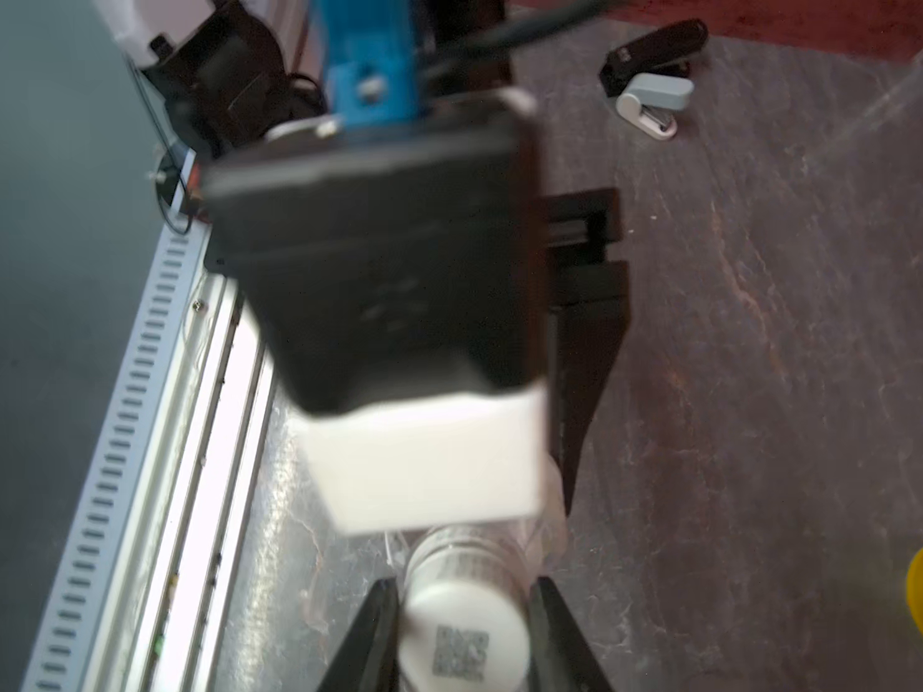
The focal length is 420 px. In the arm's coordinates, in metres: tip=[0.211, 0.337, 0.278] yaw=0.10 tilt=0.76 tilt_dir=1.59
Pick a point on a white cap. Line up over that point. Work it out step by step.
White cap: at (465, 635)
Where the gripper would land: (463, 606)
Gap right in the image ≈ 0.000 m
Gap up in the image ≈ -0.003 m
Image right, in the arm's axes = (cos(yaw), sin(yaw)) = (cos(0.10), sin(0.10)) = (0.995, 0.100)
Image up, in the arm's axes = (-sin(yaw), cos(yaw)) = (-0.100, 0.995)
Move = gap right × image right + gap up × image up = 0.000 × (0.995, 0.100) + (-0.003) × (-0.100, 0.995) = (0.000, -0.003) m
Goal = tip + move = (0.211, 0.337) + (0.000, -0.003) = (0.211, 0.334) m
Length of the move = √(0.000² + (-0.003)²) = 0.003 m
Lined up before moving (within 0.02 m)? 0.003 < 0.02, so yes
